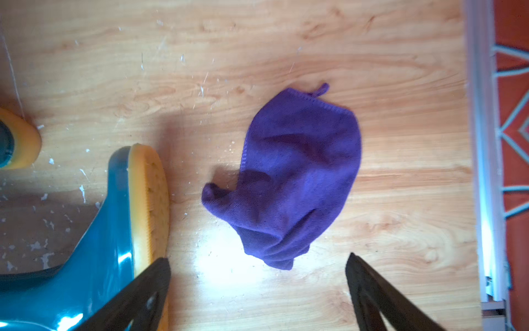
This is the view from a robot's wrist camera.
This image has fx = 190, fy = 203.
### 230 millimeters of clearance, enough for the crumpled deep-purple fabric cloth? Answer yes or no.
Yes.

